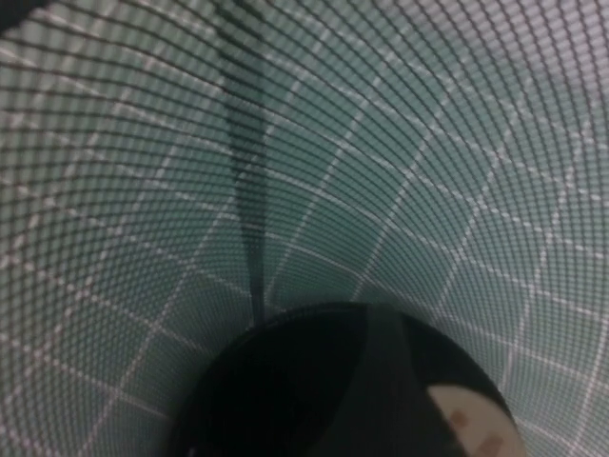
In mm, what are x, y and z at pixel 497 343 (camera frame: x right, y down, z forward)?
(115, 61, 344)

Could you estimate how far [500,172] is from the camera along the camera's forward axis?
38.6cm

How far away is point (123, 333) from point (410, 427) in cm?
29.1

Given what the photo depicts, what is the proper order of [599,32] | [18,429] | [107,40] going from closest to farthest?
[18,429], [599,32], [107,40]

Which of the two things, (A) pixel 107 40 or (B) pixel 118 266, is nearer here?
(B) pixel 118 266

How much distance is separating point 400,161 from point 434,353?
0.130 meters

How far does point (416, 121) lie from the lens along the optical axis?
0.396 meters

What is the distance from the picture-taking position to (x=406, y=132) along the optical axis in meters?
0.394

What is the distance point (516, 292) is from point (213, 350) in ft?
0.612

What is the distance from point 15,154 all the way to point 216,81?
0.138m

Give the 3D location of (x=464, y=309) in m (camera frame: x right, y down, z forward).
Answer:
(0.098, 0.042, 0.350)

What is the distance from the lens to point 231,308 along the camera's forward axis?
34.2 cm

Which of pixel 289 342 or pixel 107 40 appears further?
pixel 107 40

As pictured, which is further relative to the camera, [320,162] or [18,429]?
[320,162]

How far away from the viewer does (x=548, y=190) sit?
0.383m

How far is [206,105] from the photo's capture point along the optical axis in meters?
0.393

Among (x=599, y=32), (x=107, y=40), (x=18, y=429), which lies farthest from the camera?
(x=107, y=40)

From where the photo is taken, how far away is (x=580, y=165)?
0.392m

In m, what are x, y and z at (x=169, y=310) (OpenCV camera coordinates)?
(-0.078, 0.041, 0.339)

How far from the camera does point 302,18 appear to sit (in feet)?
1.257

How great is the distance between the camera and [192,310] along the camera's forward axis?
0.340m

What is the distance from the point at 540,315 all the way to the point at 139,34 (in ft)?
1.068

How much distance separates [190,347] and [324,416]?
0.285 feet
